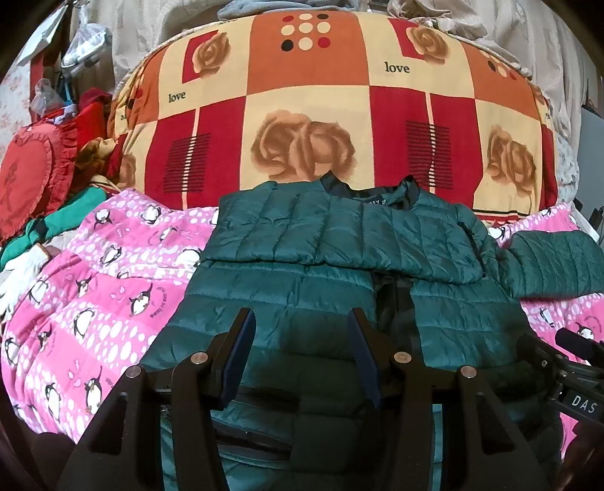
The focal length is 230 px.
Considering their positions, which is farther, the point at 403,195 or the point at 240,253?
the point at 403,195

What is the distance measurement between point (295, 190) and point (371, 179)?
0.14 m

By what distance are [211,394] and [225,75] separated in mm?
570

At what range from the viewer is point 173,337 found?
0.613 feet

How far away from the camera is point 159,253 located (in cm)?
31.1

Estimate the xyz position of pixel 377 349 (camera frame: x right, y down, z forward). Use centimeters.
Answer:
(2.9, 3.7, 8.1)

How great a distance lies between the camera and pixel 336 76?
36.0 centimetres

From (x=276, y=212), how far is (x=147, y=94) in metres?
0.54

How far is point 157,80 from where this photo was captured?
0.39 meters

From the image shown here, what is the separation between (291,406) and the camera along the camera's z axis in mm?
146

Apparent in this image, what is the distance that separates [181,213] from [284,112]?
283 millimetres

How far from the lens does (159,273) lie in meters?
0.28

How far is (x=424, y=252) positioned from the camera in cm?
28.7

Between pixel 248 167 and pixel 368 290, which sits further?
pixel 248 167

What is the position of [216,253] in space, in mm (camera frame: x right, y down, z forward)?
(-104, 0, 269)

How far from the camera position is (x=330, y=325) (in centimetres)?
20.5

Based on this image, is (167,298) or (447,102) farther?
(447,102)

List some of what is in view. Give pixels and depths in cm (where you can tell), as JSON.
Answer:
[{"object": "dark green quilted jacket", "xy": [302, 287], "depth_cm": 24.1}, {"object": "red heart pillow", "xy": [30, 181]}, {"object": "pink penguin bedspread", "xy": [94, 302]}]
